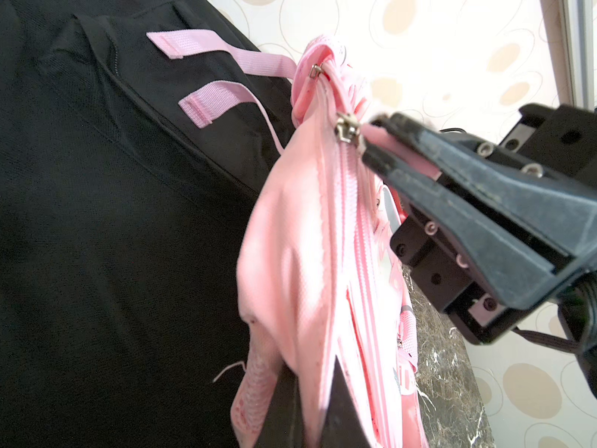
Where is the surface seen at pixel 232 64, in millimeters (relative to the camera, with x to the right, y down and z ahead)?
(-72, -165, 280)

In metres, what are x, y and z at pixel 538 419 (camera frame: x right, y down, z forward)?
(0.550, 0.419, 0.546)

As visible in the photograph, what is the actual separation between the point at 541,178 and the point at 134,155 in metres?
0.216

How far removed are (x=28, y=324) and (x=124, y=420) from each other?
2.24 inches

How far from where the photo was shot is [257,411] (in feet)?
0.353

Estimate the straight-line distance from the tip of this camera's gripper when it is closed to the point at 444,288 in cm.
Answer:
6.9

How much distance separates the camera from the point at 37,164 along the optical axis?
0.445ft

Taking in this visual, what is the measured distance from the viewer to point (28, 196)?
0.421 ft

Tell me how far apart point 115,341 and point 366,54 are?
55.5 centimetres

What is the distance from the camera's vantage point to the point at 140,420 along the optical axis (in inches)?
4.82

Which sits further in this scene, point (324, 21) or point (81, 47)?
point (324, 21)

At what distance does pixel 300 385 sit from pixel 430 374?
51.7 centimetres

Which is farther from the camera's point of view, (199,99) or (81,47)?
(199,99)

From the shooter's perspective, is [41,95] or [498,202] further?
[41,95]

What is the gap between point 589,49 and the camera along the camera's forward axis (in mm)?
443

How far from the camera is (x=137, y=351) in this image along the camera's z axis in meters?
0.135

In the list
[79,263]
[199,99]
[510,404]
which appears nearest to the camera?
[79,263]

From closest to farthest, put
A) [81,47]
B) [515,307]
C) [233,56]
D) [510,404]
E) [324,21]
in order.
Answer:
[515,307] < [81,47] < [233,56] < [324,21] < [510,404]

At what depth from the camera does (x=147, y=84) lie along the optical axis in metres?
0.197

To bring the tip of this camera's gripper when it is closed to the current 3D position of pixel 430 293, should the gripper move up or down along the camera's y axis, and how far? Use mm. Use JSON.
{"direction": "up", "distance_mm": 19}

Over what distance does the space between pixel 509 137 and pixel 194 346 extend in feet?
0.642

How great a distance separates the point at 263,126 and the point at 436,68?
44.6 centimetres

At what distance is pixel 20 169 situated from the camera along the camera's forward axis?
130mm

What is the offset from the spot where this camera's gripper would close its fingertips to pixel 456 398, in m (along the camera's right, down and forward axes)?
(0.317, 0.282, 0.399)

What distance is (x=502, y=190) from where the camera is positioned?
0.240 feet

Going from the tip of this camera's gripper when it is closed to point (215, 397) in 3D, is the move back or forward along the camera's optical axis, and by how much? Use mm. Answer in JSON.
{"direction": "forward", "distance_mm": 57}

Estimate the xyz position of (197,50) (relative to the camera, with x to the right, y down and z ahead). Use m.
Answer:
(-0.099, -0.160, 0.251)
